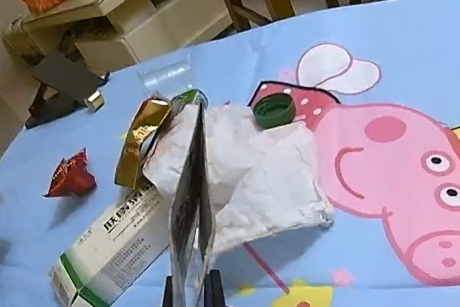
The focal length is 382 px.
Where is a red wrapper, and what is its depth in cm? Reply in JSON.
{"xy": [71, 176], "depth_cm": 31.5}
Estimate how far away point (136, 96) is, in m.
0.433
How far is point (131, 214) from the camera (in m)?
0.246
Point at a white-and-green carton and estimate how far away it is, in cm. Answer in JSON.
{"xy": [116, 247], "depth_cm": 23.3}
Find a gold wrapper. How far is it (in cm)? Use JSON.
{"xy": [141, 142], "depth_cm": 24.4}
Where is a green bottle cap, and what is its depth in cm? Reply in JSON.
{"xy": [274, 112], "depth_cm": 27.3}
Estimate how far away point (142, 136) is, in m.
0.244
